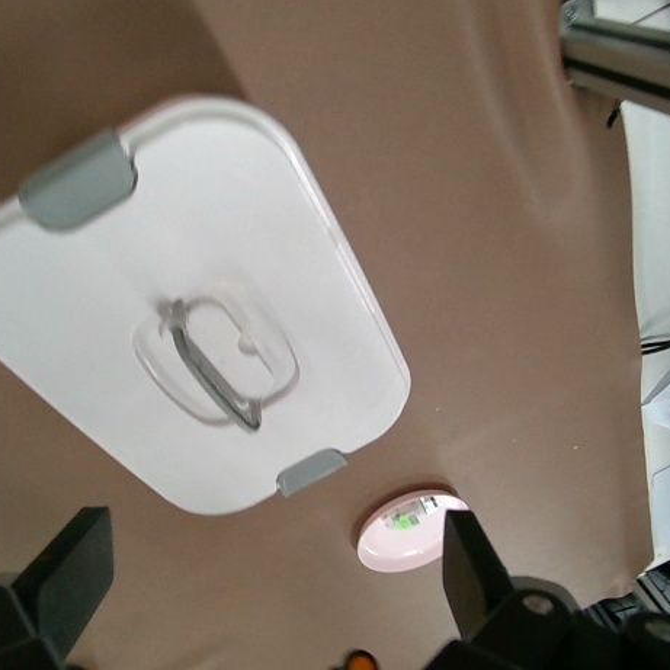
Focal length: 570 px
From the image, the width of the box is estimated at 24 cm.
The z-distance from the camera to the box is 36 cm.
